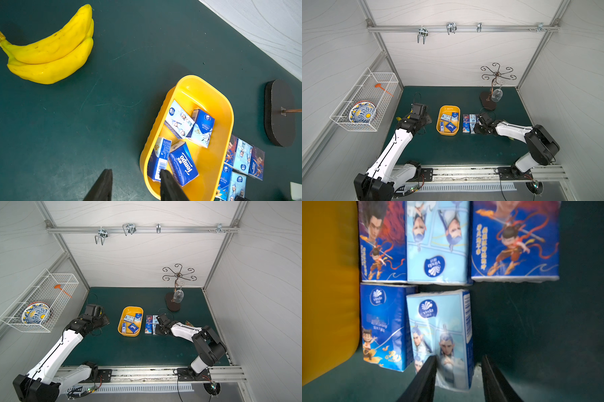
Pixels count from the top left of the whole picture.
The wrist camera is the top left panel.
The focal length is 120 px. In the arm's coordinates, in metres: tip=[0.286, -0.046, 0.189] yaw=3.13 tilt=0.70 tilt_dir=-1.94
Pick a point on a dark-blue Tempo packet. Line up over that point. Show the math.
Dark-blue Tempo packet: at (182, 165)
Going straight down, the gripper lands at: (113, 148)
Gap right in the picture ~ 0.147 m
Gap up in the picture ~ -0.035 m
Picture right, in the arm's axes = (cos(yaw), sin(yaw)) = (cos(3.13), sin(3.13)) = (-1.000, 0.012)
Picture up, in the arm's axes = (-sin(yaw), cos(yaw)) = (-0.012, -1.000)
Move = gap right * picture right + gap up * picture up = 0.147 * (-1.000, 0.012) + (-0.035) * (-0.012, -1.000) = (-0.147, 0.037) m
Target = tip + move = (0.286, -0.046) + (-0.147, 0.037) = (0.139, -0.009) m
Distance to move = sqrt((-0.147)**2 + 0.037**2) = 0.152 m
Lined up before moving (within 0.02 m)? 0.152 >= 0.02, so no
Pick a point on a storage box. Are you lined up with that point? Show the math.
Storage box: at (187, 84)
Going straight down, the gripper lands at: (113, 148)
Gap right in the picture ~ 0.165 m
Gap up in the picture ~ 0.137 m
Picture right, in the arm's axes = (cos(yaw), sin(yaw)) = (cos(3.13), sin(3.13)) = (-1.000, 0.012)
Picture up, in the arm's axes = (-sin(yaw), cos(yaw)) = (-0.012, -1.000)
Move = gap right * picture right + gap up * picture up = 0.165 * (-1.000, 0.012) + 0.137 * (-0.012, -1.000) = (-0.167, -0.135) m
Target = tip + move = (0.286, -0.046) + (-0.167, -0.135) = (0.119, -0.181) m
Distance to move = sqrt((-0.167)**2 + (-0.135)**2) = 0.215 m
Lined up (within 0.02 m)? 0.215 >= 0.02, so no
